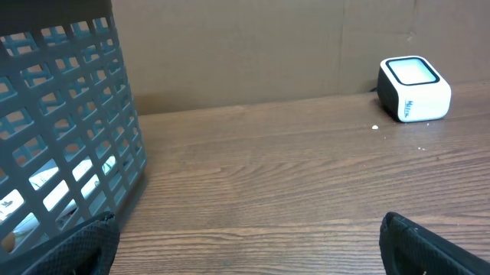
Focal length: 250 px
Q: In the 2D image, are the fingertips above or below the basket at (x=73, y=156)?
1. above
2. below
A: 2. below
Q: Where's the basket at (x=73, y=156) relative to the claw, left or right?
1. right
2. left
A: 2. left
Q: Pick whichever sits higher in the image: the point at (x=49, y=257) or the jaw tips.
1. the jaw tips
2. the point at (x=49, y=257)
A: 1. the jaw tips
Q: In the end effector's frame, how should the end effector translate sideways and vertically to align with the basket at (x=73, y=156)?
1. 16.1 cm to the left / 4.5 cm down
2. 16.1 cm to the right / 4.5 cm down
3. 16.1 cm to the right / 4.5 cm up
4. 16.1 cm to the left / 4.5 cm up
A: 1. 16.1 cm to the left / 4.5 cm down
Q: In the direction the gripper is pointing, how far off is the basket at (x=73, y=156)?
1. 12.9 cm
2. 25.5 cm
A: 1. 12.9 cm
